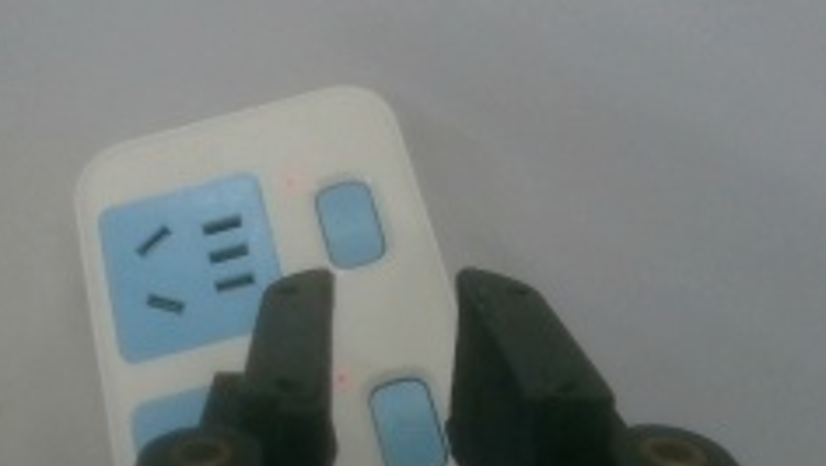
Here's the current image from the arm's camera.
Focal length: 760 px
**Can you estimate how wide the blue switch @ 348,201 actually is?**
1.1 cm

